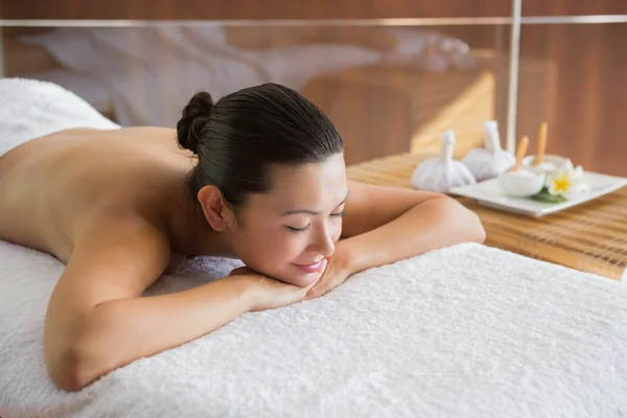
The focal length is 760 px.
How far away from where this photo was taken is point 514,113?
347 centimetres

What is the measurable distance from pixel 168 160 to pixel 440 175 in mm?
829

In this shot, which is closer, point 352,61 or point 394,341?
point 394,341

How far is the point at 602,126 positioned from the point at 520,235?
162 centimetres

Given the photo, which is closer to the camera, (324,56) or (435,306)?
(435,306)

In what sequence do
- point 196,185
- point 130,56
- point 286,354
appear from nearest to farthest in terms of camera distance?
1. point 286,354
2. point 196,185
3. point 130,56

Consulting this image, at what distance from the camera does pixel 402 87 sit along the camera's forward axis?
11.4ft

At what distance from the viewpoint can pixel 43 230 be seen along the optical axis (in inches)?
57.3

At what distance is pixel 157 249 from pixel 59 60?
201 centimetres

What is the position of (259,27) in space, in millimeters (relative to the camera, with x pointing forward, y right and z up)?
(3240, -230, 776)

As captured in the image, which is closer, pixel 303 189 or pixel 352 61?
pixel 303 189

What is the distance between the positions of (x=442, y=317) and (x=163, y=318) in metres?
0.41

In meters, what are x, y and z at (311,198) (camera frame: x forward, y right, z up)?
(1.11, 0.00, 0.02)

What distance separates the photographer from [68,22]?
298cm

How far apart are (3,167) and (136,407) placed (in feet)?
3.27

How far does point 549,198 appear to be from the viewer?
73.3 inches

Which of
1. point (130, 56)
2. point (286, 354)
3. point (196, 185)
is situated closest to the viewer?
point (286, 354)

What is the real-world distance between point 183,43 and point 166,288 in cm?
207

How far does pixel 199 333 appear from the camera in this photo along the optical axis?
1.08 meters

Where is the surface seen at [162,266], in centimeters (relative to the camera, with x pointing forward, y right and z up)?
(125, -25, -10)

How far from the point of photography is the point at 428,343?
105 centimetres

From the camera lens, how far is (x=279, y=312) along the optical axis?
1.17 meters

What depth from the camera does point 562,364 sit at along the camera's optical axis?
99 centimetres
